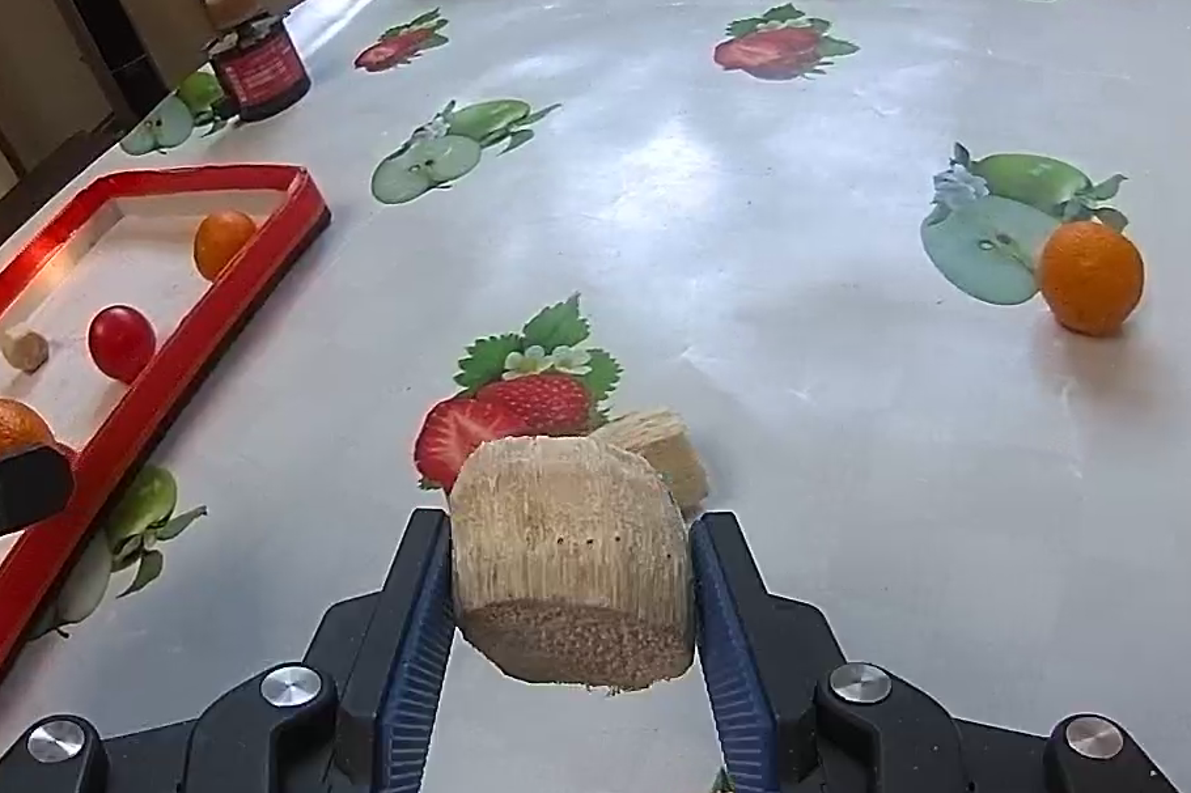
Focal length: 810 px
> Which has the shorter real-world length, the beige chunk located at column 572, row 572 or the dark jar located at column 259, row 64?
The beige chunk.
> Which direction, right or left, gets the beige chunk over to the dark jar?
Left.
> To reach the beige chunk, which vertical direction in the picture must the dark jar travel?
Down.
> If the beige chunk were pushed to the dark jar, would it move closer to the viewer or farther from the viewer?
Farther.
